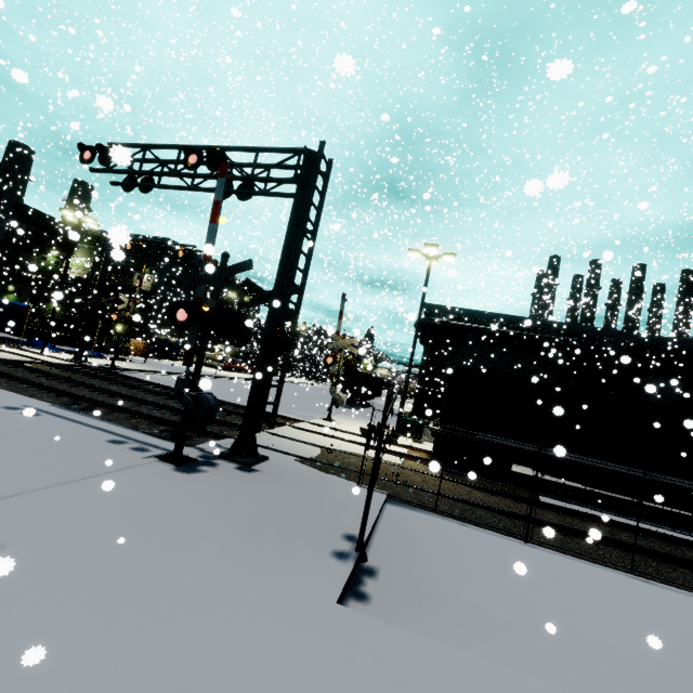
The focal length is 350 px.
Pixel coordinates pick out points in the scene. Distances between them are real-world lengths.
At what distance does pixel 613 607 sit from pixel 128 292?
5127 cm

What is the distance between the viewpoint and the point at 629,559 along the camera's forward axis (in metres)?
7.98

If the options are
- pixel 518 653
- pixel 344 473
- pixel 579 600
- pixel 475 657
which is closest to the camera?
pixel 475 657

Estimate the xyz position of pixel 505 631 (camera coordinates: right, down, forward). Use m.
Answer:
(2.31, 4.16, 5.05)

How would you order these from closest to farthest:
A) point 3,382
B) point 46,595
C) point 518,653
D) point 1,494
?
point 46,595 → point 518,653 → point 1,494 → point 3,382

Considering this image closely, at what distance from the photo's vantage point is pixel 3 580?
3.56 metres

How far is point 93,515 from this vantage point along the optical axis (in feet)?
16.8

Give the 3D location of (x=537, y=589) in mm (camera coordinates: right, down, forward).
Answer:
(3387, 4308, 6141)

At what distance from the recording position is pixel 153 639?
3246 mm

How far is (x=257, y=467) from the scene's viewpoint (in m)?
8.97

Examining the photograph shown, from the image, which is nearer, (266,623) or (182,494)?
(266,623)

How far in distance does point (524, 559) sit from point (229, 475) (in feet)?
21.5

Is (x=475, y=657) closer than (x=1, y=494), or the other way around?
(x=475, y=657)

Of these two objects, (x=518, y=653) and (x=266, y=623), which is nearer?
(x=266, y=623)

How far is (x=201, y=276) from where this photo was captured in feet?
28.0

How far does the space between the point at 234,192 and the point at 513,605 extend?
1236cm

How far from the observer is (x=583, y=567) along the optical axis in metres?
7.32

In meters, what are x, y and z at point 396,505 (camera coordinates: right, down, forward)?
(1.28, 4.03, 8.80)

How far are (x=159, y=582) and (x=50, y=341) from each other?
39.9 m

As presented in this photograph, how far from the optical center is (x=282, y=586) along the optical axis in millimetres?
4402

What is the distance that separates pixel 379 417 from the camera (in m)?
27.8

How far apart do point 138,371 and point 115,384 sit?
881cm

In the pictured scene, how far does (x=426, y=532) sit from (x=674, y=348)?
99.7 feet
